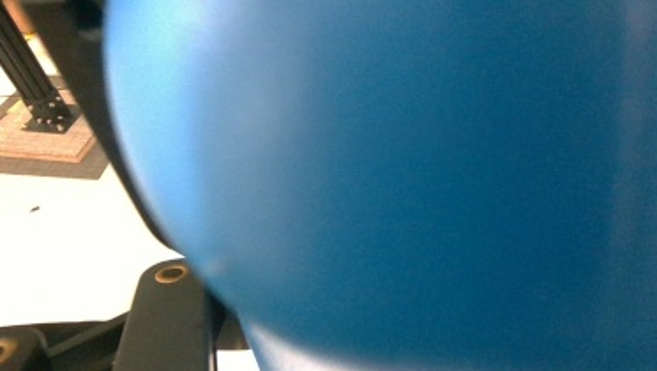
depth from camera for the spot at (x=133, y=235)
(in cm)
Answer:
~117.2 cm
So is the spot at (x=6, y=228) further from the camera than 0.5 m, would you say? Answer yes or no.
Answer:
yes
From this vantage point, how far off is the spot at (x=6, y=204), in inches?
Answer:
~49.5 in
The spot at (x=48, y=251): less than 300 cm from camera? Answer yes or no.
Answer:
yes
